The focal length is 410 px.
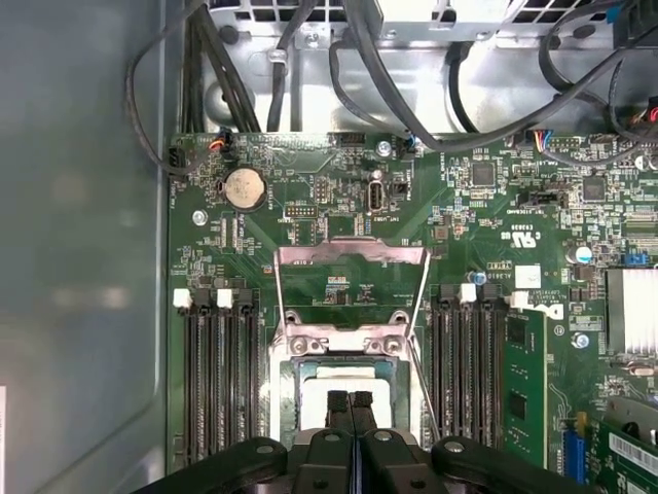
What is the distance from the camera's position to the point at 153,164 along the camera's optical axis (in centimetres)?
19.6

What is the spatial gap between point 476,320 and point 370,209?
0.077m

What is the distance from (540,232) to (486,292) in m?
0.049

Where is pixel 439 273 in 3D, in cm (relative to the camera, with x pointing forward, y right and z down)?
(20.8, 5.8, 1.1)

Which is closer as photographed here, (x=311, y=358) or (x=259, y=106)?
(x=311, y=358)

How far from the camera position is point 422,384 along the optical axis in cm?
20.4

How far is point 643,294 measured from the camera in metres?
0.197

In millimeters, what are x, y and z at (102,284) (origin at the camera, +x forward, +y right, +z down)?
(152, -84, 12)

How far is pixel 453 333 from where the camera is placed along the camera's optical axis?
0.204 meters

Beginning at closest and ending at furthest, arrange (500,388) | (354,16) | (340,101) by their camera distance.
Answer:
(354,16)
(500,388)
(340,101)

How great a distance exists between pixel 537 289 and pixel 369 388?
100mm

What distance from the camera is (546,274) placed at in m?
0.208

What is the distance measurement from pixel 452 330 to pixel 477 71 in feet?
0.470

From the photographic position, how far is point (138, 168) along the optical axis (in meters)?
0.181

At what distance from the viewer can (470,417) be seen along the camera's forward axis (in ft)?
0.667

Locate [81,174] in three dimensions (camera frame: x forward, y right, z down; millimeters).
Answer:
(138, -83, -26)

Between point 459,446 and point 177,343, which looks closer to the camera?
point 459,446

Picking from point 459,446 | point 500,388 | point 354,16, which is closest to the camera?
point 459,446

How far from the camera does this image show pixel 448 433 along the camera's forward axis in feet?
0.665

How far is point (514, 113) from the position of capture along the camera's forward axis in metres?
0.225

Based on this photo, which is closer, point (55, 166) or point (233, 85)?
point (55, 166)

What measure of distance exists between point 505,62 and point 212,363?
22.7cm
